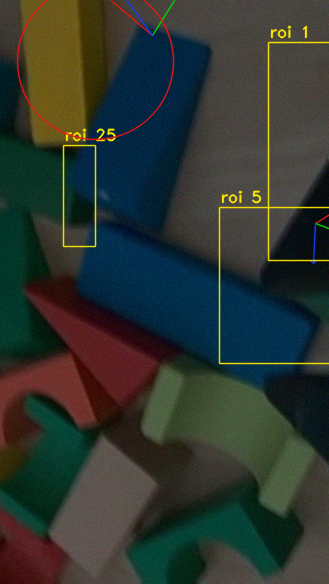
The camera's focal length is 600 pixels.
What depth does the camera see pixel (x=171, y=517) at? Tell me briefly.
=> The camera is 235 millimetres from pixel (x=171, y=517).
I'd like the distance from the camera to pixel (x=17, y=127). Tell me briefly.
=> 256 millimetres from the camera.
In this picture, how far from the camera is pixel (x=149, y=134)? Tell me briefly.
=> About 214 millimetres.
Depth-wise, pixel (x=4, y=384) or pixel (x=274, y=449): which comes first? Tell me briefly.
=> Pixel (x=274, y=449) is nearer the lens.
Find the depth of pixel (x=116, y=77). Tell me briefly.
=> Its depth is about 222 millimetres.
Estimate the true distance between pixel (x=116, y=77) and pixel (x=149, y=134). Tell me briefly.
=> My estimate is 25 millimetres.
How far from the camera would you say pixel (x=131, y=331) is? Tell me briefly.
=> 221 millimetres or so.
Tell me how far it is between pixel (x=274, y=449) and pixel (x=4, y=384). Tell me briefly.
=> 111 millimetres
